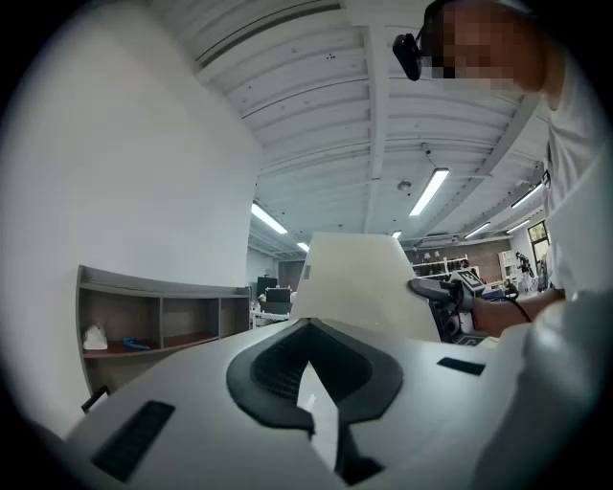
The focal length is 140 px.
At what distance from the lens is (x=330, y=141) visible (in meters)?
1.522

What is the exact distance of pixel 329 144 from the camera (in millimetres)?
1572

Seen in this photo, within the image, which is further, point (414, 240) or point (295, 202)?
point (414, 240)

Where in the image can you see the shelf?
(158, 321)

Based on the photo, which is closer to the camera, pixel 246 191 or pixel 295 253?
pixel 246 191

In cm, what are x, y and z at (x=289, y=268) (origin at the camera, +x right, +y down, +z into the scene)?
(-62.0, 88.4, 530.7)

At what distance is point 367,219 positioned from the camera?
10.205 feet

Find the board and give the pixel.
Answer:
[359,282]

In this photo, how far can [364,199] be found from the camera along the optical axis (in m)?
2.708

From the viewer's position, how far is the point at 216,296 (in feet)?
2.198

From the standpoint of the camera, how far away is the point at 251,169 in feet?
4.280

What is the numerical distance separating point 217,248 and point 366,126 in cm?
189.1

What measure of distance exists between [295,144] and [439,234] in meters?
5.542

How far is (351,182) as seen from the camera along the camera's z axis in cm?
215.5

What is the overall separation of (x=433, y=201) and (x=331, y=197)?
7.835 ft

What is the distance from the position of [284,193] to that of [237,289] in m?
2.026

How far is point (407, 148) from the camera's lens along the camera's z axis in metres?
1.494

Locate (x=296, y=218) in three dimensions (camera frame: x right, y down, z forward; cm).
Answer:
(-24.4, -64.2, 349.8)

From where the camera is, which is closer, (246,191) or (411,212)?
(246,191)
